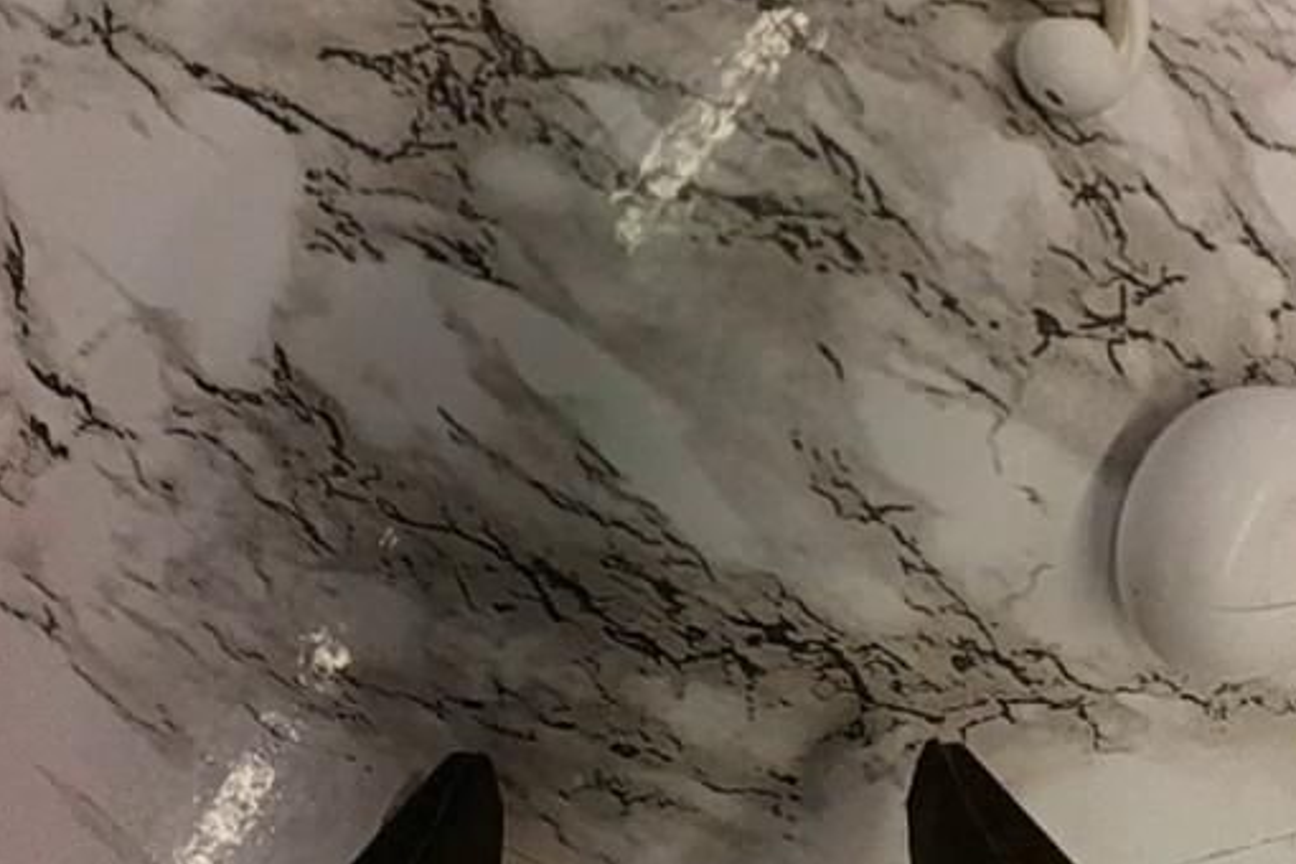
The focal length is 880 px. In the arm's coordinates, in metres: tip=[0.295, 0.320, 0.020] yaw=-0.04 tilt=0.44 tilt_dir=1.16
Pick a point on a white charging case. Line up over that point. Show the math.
White charging case: at (1289, 529)
Going straight down, the gripper lands at: (698, 765)
Offset right in the image ≈ 0.069 m
Offset up in the image ≈ 0.030 m
Image right, in the arm's axes = (cos(yaw), sin(yaw)) = (cos(-0.04), sin(-0.04)) = (0.999, -0.040)
Image up, in the arm's axes = (-sin(yaw), cos(yaw)) = (0.040, 0.999)
Move = offset right · image right + offset up · image up = 0.069 · (0.999, -0.040) + 0.030 · (0.040, 0.999) = (0.070, 0.027) m
Goal = tip + move = (0.295, 0.320) + (0.070, 0.027) = (0.365, 0.347) m
Length of the move = √(0.070² + 0.027²) = 0.075 m
Lined up before moving (within 0.02 m)? 0.075 ≥ 0.02, so no
